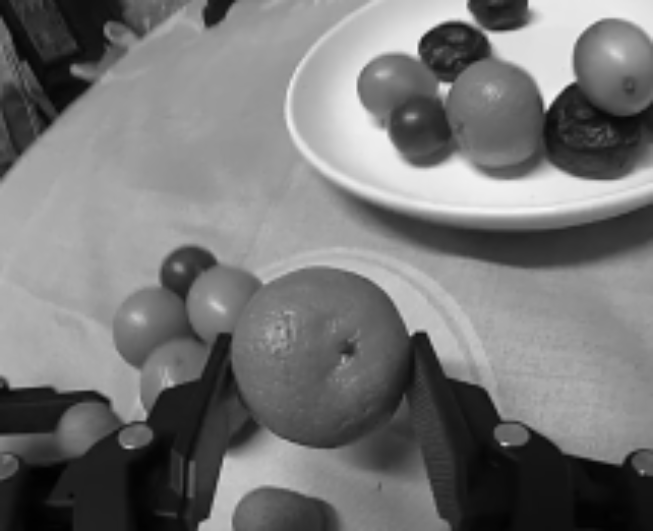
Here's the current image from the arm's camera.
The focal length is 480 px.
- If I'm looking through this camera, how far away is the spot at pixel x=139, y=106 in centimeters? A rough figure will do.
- Approximately 42 cm.
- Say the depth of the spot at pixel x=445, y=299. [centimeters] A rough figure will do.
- It's roughly 18 cm from the lens.
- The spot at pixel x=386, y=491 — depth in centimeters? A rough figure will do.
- 14 cm or so.
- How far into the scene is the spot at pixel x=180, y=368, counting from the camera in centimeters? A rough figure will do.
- I'd estimate 16 cm.
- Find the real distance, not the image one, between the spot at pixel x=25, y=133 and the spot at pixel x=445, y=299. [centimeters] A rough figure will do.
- I'd say 197 cm.
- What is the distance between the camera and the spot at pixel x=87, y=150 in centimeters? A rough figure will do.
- Close to 40 cm.
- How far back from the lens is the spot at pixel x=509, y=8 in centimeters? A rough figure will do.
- Somewhere near 26 cm.
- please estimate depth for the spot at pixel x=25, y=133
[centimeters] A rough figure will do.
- Somewhere near 159 cm.
